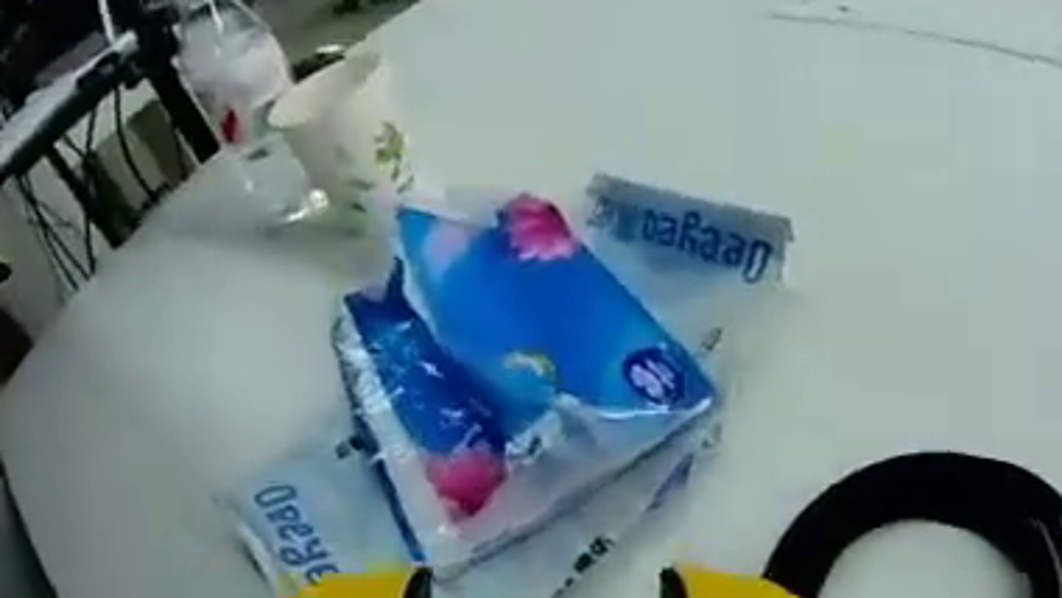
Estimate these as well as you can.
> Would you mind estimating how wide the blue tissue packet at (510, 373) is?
Just about 4.3 in.
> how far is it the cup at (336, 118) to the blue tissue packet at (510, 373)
The distance is about 6.4 in.
